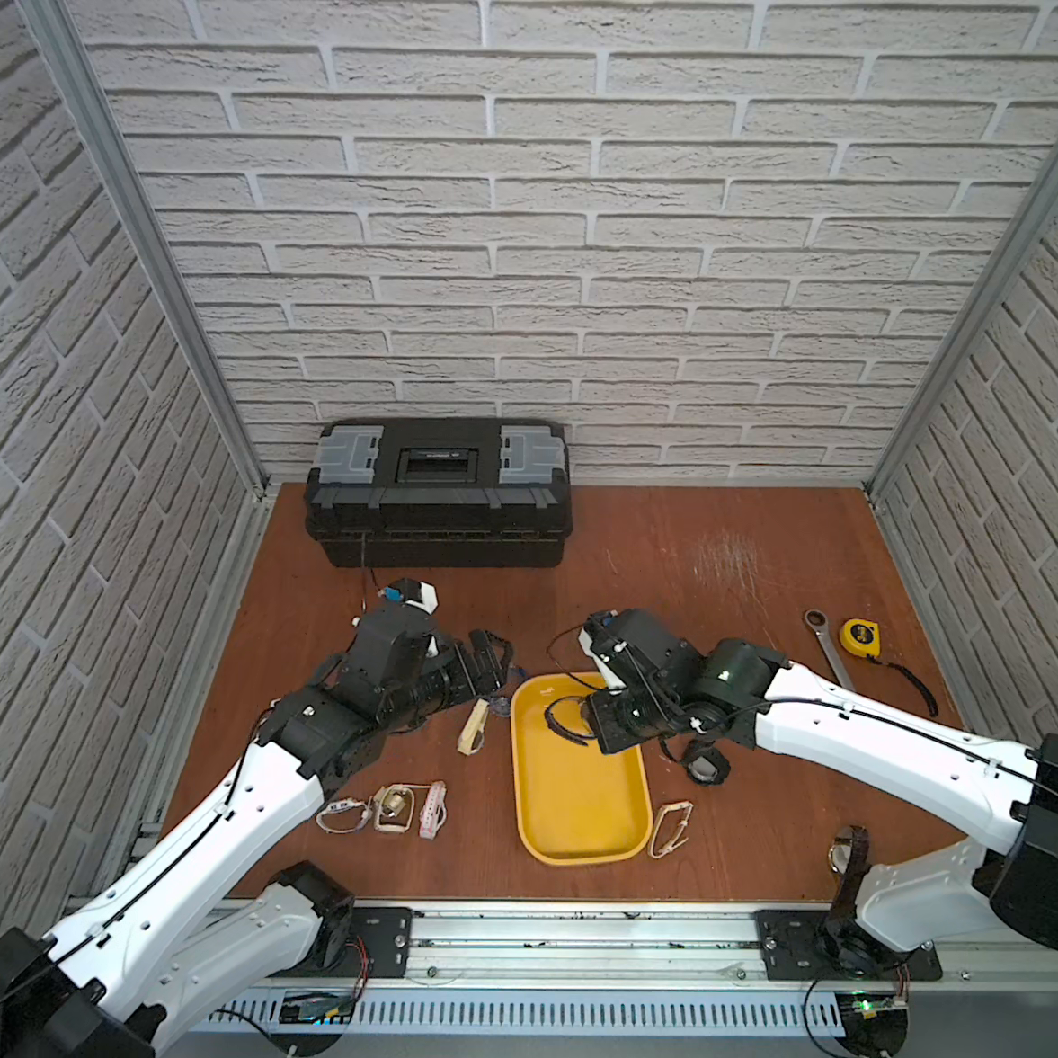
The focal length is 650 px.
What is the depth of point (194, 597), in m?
1.06
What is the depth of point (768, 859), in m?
0.82
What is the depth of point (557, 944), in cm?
77.0
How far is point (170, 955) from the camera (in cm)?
44.0
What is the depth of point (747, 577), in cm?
110.2
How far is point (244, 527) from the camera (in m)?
1.22
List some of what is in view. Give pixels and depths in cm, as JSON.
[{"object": "cream oval face watch", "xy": [670, 834], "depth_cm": 83.4}, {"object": "black digital watch", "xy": [705, 763], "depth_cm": 84.7}, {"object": "brown leather strap watch", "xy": [849, 854], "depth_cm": 78.0}, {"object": "yellow tape measure", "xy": [861, 637], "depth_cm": 99.7}, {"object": "pink white strap watch", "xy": [434, 813], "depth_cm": 81.7}, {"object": "black plastic toolbox", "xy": [417, 492], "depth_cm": 97.3}]
